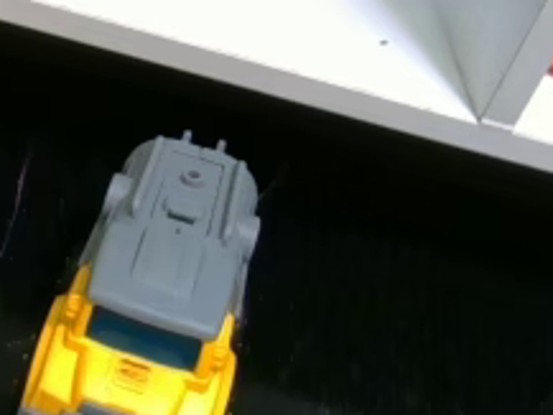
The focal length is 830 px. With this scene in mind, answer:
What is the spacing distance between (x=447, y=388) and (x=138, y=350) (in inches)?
6.20

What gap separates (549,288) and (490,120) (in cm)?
13.9

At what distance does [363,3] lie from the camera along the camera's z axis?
0.36 m

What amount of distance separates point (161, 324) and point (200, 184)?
5.1cm

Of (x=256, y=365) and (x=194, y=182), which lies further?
(x=256, y=365)

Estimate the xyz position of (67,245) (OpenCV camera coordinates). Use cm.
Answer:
(-8.6, 1.6, 33.2)

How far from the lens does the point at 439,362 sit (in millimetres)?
356

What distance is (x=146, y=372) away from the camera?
228 millimetres

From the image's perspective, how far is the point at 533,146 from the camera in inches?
12.44

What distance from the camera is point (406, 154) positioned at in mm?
470

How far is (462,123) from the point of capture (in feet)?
1.02

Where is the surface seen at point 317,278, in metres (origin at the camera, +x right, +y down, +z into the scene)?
(0.016, 0.030, 0.371)

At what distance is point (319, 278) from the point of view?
0.37 meters

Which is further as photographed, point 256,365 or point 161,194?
point 256,365

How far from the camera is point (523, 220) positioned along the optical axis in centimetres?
46.3

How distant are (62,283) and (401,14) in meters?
0.18

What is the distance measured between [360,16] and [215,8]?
6.7cm

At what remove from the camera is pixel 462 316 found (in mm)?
384

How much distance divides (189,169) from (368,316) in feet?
0.44

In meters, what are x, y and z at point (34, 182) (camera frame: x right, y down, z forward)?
(-0.107, -0.011, 0.354)
